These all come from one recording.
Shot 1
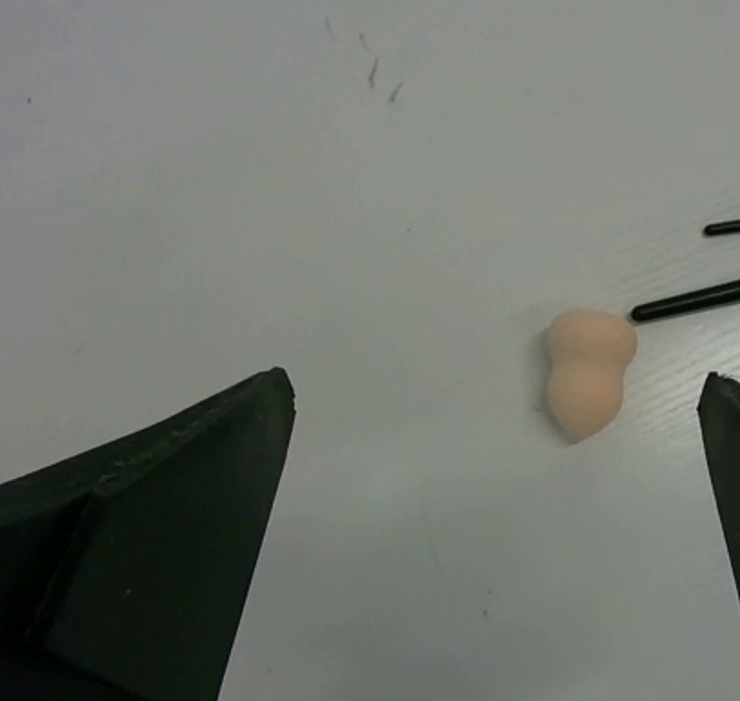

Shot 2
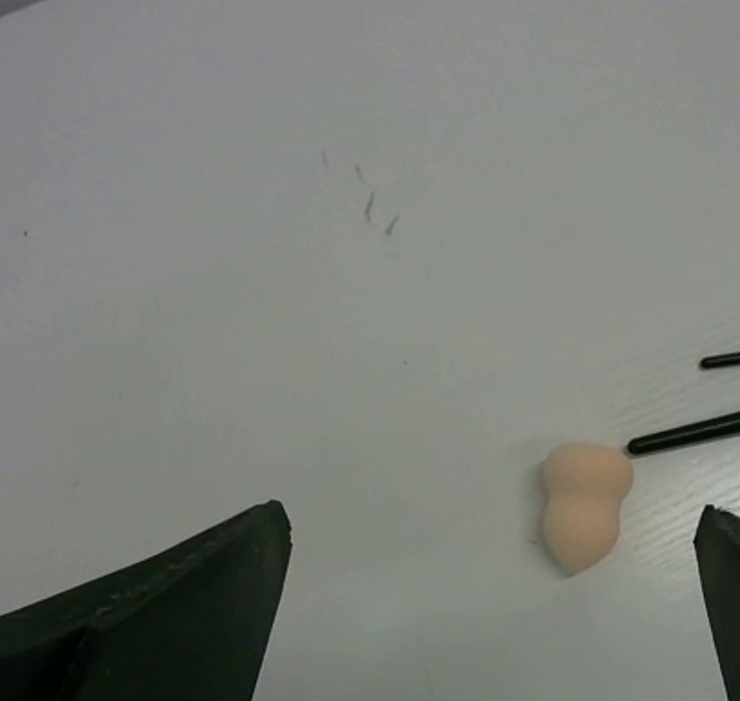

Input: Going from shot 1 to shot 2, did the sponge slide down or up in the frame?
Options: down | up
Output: down
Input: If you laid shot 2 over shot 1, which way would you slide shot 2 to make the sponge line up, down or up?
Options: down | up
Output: up
